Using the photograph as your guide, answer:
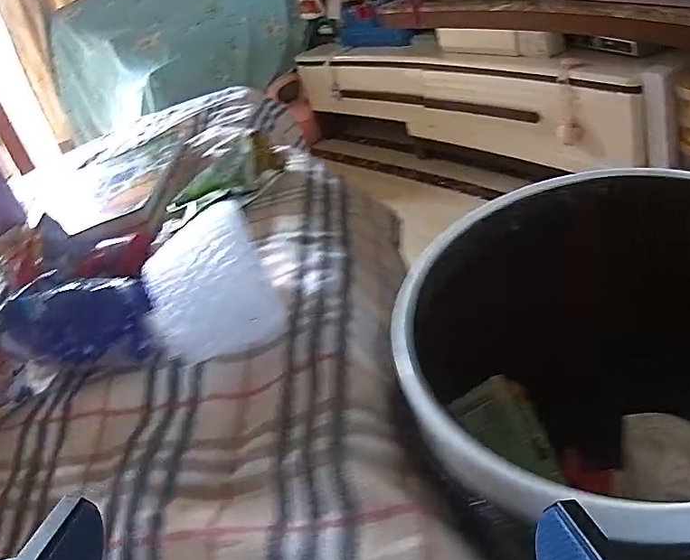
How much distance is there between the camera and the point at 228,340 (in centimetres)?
24.6

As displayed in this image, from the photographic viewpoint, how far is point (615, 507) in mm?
126

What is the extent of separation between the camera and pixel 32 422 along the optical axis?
10.37 inches

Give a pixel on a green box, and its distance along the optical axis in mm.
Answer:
[508,426], 238 mm

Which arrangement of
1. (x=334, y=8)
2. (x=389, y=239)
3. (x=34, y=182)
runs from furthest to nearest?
1. (x=334, y=8)
2. (x=34, y=182)
3. (x=389, y=239)

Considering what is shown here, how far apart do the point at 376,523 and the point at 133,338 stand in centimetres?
15.6

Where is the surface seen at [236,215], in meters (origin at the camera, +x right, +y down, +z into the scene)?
(-0.052, -0.032, 0.267)

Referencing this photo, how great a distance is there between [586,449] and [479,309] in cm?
9.6

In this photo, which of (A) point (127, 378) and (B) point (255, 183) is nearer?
(A) point (127, 378)

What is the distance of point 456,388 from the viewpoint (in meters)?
0.246

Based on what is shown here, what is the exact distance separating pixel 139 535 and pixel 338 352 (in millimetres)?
114

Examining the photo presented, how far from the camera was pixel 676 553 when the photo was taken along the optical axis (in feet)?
0.397

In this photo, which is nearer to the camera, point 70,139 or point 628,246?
point 628,246

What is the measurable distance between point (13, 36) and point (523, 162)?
2136 mm

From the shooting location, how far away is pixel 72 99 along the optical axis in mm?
2092

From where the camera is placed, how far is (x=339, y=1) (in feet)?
5.220

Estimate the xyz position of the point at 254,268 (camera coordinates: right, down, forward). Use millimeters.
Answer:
(-39, -5, 243)

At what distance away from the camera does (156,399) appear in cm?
25.8
